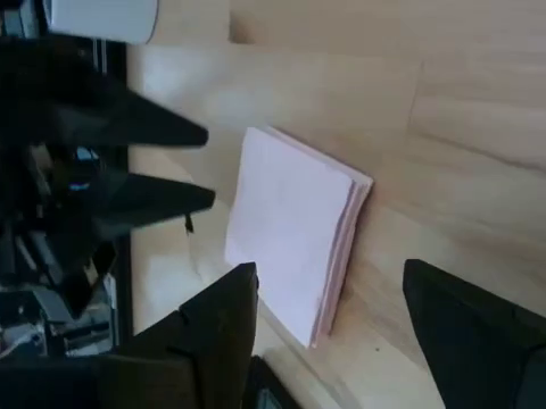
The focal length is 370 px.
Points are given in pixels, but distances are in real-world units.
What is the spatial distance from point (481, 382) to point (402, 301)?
0.200 ft

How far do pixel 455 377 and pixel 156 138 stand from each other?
133 mm

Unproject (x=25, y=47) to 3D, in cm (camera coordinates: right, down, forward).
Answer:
(-9.7, -6.2, 15.0)

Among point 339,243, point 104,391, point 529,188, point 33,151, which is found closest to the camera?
point 104,391

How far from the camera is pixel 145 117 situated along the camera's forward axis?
0.154m

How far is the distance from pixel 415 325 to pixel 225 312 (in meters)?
0.053

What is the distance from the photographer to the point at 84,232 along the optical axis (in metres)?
0.171

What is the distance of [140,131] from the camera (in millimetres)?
152

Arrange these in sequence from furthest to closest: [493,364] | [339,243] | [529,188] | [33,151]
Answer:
[33,151], [339,243], [529,188], [493,364]

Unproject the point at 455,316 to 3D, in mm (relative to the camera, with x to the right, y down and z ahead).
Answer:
(39, 24, 76)

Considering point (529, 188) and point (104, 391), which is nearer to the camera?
point (104, 391)

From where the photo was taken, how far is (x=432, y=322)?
0.085m

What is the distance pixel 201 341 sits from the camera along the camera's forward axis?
0.207 feet

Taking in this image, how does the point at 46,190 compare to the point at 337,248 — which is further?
the point at 46,190

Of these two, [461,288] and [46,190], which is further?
[46,190]

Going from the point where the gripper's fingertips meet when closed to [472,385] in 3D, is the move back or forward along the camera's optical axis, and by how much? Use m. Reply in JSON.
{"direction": "back", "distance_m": 0.038}

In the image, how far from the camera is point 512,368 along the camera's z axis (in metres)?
0.059

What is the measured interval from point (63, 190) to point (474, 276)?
0.172 meters

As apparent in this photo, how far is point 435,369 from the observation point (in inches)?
3.34

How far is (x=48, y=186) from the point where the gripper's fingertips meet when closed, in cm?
13.7

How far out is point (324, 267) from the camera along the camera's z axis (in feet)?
0.471

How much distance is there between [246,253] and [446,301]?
123mm

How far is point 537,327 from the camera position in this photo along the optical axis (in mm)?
62

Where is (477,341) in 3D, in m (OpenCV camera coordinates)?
(0.039, 0.026, 0.068)

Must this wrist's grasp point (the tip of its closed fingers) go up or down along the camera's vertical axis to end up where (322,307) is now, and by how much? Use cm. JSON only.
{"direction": "down", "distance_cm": 2.2}

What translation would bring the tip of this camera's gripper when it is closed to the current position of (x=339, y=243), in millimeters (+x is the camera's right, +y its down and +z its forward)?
(9, -5, 30)

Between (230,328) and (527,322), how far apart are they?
5.7 cm
